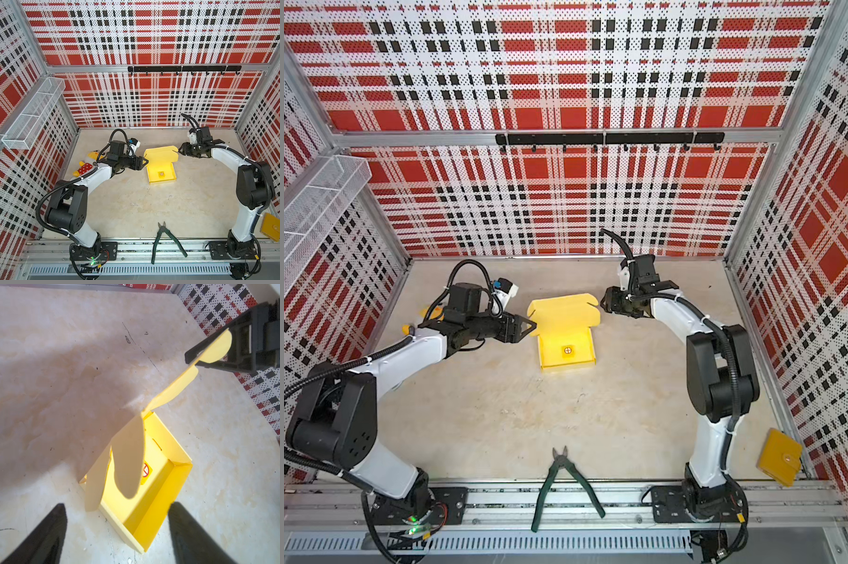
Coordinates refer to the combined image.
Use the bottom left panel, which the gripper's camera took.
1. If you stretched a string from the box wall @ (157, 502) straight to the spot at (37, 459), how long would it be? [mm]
183 millimetres
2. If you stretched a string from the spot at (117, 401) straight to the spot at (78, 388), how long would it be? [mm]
72 millimetres
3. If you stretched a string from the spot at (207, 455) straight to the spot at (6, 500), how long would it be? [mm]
364 millimetres
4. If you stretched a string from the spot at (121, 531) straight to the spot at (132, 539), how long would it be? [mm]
16 millimetres
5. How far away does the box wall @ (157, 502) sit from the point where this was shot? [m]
0.25 metres
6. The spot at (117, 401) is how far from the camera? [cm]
29 centimetres
